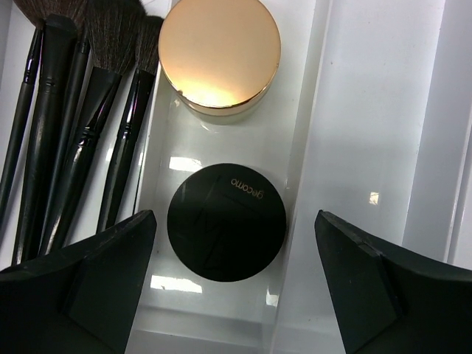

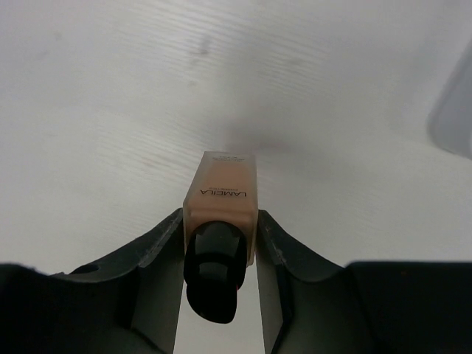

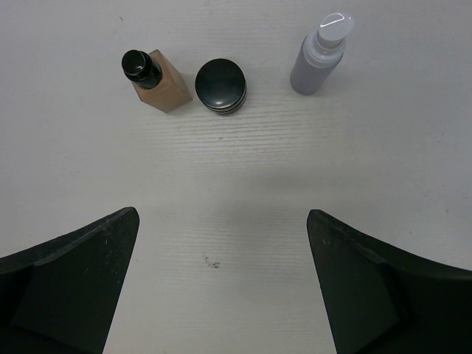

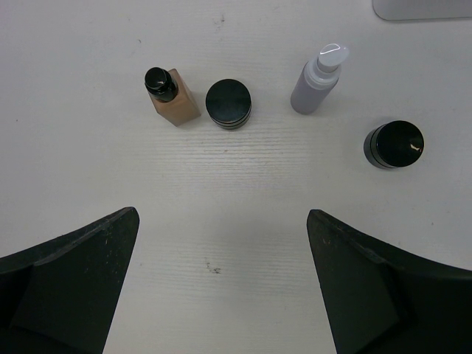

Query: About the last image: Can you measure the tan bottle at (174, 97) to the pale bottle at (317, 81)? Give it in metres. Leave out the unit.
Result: 0.118
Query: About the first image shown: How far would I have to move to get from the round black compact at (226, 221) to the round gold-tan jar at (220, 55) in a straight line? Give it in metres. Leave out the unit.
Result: 0.078
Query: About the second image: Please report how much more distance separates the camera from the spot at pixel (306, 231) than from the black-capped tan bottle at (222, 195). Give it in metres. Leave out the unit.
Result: 0.108
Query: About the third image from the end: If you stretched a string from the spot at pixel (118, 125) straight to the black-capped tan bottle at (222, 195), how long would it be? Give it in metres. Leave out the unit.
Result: 0.119
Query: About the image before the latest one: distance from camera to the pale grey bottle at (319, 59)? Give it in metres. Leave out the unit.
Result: 0.195
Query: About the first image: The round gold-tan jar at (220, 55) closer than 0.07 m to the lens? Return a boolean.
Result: false
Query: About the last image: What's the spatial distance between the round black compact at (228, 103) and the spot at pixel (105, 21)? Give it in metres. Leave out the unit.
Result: 0.180
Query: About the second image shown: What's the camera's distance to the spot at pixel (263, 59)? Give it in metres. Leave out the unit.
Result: 0.185
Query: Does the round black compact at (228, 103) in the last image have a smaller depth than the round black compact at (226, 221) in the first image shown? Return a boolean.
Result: false
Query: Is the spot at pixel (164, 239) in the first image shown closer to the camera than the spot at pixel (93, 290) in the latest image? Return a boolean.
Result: false
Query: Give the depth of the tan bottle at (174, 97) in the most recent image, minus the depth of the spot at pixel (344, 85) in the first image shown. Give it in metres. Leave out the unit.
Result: 0.067
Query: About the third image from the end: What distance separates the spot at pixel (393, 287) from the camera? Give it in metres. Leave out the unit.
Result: 0.032
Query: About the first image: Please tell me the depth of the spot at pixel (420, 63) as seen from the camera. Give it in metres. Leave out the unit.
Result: 0.179
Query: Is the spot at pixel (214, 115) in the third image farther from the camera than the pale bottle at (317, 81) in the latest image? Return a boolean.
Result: true
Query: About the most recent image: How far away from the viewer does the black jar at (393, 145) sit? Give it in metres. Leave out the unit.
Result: 0.269
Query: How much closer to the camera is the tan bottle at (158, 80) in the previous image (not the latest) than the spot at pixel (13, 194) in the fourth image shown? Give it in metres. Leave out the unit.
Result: 0.110
